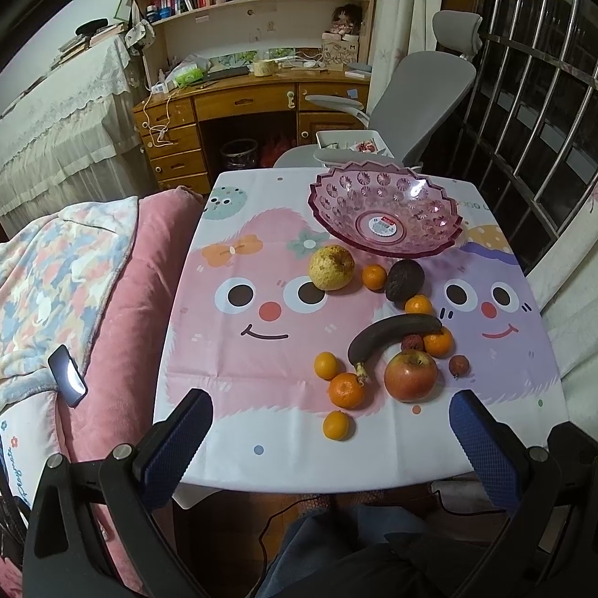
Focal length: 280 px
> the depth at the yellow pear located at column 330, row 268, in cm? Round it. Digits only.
40
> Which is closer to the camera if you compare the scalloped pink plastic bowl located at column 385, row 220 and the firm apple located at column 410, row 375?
firm apple
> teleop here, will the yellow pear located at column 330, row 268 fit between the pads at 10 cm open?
yep
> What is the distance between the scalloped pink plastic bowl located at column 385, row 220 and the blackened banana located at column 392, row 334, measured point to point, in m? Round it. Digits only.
0.26
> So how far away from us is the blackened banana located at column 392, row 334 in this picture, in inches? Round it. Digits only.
15
